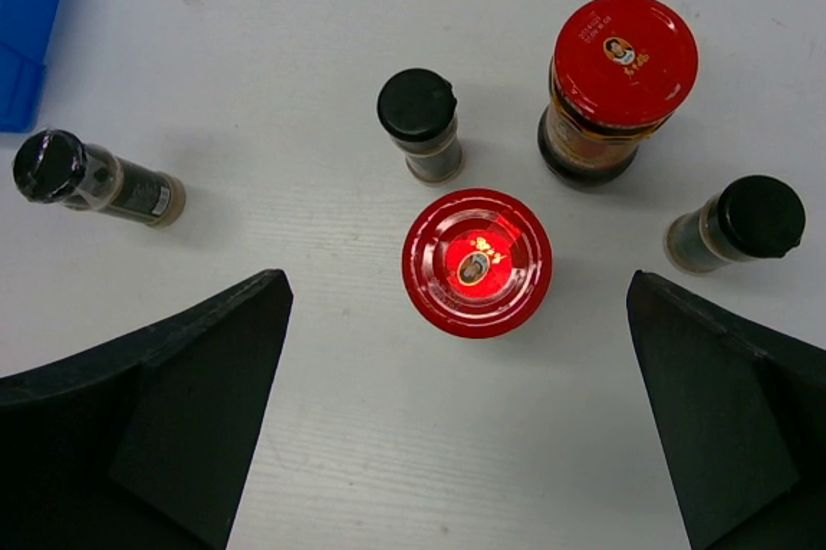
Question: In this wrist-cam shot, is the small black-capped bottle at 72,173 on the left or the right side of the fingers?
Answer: Going by the photo, left.

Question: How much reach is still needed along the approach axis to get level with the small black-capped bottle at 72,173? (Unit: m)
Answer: Roughly 0.124 m.

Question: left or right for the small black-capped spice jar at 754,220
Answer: right

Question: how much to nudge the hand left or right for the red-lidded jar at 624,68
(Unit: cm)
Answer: Should be 7.6 cm to the right.

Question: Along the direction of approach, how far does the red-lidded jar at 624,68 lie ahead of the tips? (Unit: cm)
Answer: Looks like 13.3 cm.

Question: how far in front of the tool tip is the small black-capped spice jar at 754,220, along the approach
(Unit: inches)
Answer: Around 3.5 in to go.

